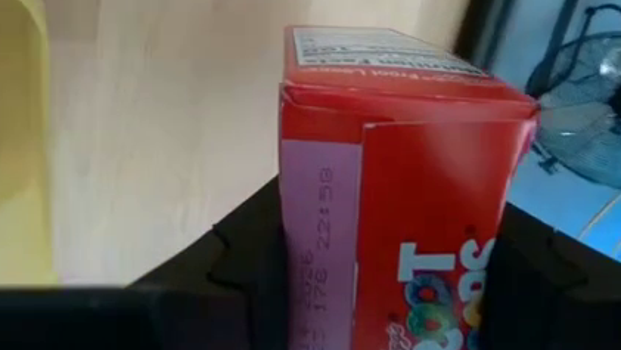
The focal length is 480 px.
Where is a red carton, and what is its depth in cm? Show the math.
Position in the image: (406, 129)
Opposite edges: (283, 203), (503, 203)
Apparent span = 503 − 283 = 220 px
Physical span ≈ 3.4 cm
Depth = focal length × physical span ÷ apparent span = 480 × 3.4 ÷ 220 = 7.4 cm
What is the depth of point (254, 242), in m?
0.07
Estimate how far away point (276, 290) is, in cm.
7.3
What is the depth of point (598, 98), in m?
1.41
